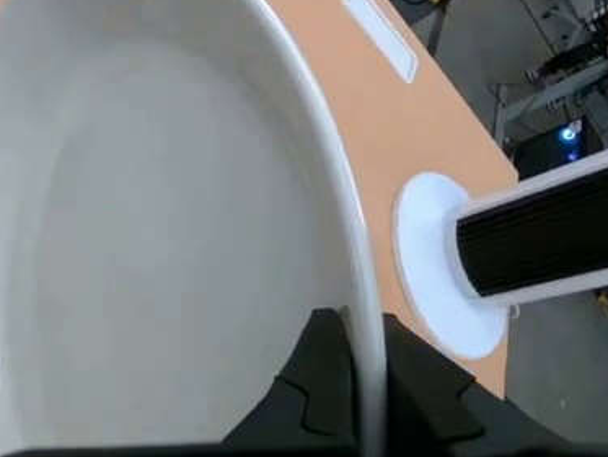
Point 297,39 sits 68.9 centimetres from the camera.
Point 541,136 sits 320.4 centimetres from the camera.
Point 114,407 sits 17.2 centimetres from the camera.
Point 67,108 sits 18.7 centimetres from the camera.
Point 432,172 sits 84.7 centimetres from the camera.
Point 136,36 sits 16.3 centimetres from the camera.
